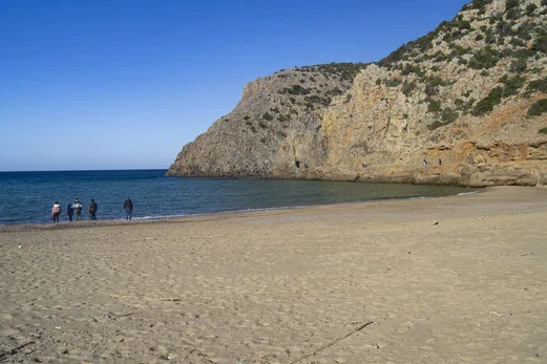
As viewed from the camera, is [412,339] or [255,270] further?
[255,270]

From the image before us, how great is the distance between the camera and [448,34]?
61064mm

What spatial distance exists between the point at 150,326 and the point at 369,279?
466 cm

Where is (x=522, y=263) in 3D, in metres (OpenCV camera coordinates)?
(5.62, 1.85, 9.36)

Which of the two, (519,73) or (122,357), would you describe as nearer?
(122,357)

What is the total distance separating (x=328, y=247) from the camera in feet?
41.1

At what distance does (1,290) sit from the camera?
27.6ft

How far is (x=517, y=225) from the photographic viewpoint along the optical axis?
14.4 meters

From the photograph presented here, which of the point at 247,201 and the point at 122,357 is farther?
the point at 247,201

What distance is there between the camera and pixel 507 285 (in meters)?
7.91

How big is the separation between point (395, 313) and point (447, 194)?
31.4 metres

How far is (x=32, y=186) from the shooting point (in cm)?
7128

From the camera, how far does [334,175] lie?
209ft

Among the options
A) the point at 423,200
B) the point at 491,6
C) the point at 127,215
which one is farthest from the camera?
the point at 491,6

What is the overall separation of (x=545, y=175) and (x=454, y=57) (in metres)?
26.5

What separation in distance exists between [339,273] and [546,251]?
17.8ft

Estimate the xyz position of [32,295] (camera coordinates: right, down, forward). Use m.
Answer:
(-4.73, 2.22, 8.01)

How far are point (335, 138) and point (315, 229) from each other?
50.0 metres

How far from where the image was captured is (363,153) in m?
59.5

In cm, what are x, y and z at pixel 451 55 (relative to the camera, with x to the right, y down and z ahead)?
(2427, -1728, 5586)

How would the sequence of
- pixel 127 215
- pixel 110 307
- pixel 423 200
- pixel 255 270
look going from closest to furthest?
pixel 110 307
pixel 255 270
pixel 127 215
pixel 423 200

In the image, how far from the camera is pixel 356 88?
62.6 meters

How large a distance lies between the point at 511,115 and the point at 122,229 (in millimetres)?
37638
